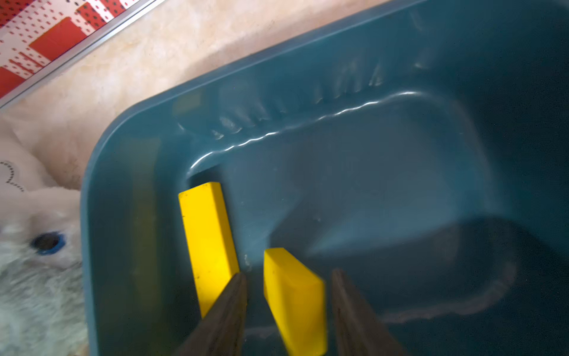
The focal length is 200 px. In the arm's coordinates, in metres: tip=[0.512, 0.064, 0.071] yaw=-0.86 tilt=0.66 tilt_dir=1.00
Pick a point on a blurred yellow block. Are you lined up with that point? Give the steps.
Blurred yellow block: pixel (295, 298)
Going straight down, the gripper lands at: (287, 288)
Gap right in the picture ~ 0.006 m
Gap up in the picture ~ 0.000 m
Picture right, in the arm's axes = (cos(yaw), sin(yaw)) = (cos(-0.86), sin(-0.86)) = (0.652, -0.758)
Picture up, in the arm's axes = (-sin(yaw), cos(yaw)) = (0.758, 0.652)
Move = gap right * picture right + gap up * picture up = 0.006 * (0.652, -0.758) + 0.000 * (0.758, 0.652) = (0.004, -0.005) m
Goal = tip + move = (0.512, 0.064) + (0.004, -0.005) = (0.516, 0.059) m
Distance to move = sqrt(0.004**2 + (-0.005)**2) = 0.006 m
Lined up (within 0.02 m)? 0.006 < 0.02, so yes
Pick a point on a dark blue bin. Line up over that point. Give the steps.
Dark blue bin: pixel (307, 77)
Going straight down, the gripper lands at: (287, 288)
Gap right in the picture ~ 0.010 m
Gap up in the picture ~ 0.105 m
Picture right, in the arm's axes = (cos(yaw), sin(yaw)) = (cos(-0.86), sin(-0.86)) = (0.652, -0.758)
Picture up, in the arm's axes = (-sin(yaw), cos(yaw)) = (0.758, 0.652)
Move = gap right * picture right + gap up * picture up = 0.010 * (0.652, -0.758) + 0.105 * (0.758, 0.652) = (0.086, 0.061) m
Goal = tip + move = (0.512, 0.064) + (0.086, 0.061) = (0.598, 0.125) m
Distance to move = sqrt(0.086**2 + 0.061**2) = 0.105 m
Lined up to begin with (within 0.02 m)? 0.105 >= 0.02, so no
